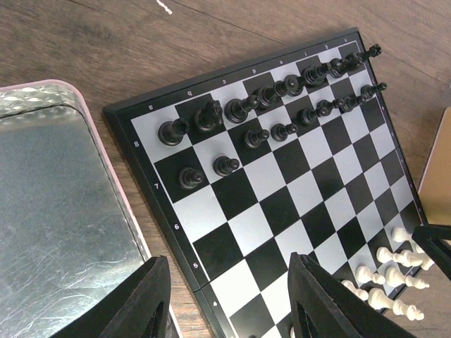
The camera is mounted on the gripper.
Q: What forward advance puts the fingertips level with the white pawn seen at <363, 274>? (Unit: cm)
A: 12.7
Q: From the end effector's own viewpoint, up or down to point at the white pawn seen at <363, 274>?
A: down
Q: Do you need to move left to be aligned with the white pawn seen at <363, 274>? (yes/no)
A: no
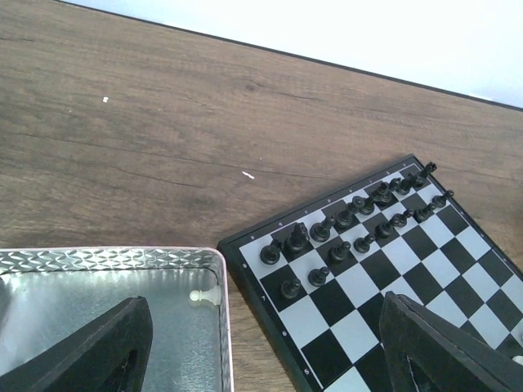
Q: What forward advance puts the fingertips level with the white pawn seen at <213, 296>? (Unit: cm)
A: 13.0
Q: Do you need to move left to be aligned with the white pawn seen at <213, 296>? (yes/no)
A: yes
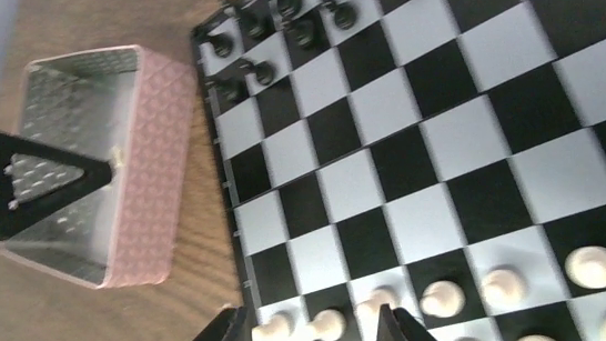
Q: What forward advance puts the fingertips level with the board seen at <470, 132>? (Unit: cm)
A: 12.0
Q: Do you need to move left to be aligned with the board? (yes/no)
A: no
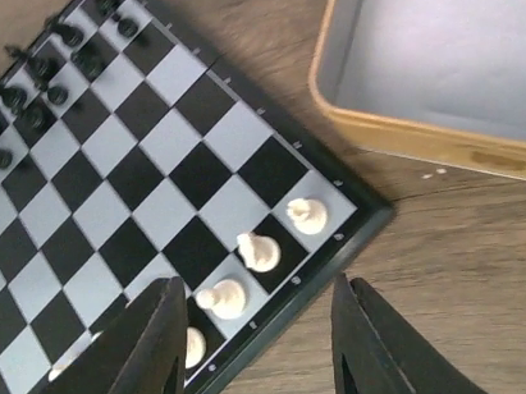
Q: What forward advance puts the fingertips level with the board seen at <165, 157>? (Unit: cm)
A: 19.9
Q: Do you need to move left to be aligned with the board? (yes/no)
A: yes
